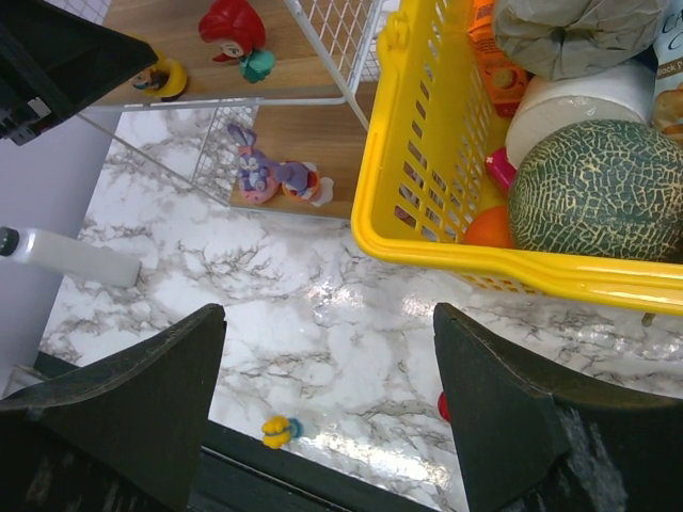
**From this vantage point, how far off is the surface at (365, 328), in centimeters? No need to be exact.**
48 cm

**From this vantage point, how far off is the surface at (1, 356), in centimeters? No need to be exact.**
68 cm

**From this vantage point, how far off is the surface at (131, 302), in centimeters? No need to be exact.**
64 cm

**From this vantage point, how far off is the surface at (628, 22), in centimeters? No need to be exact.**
26 cm

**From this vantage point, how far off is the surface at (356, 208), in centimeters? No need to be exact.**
24 cm

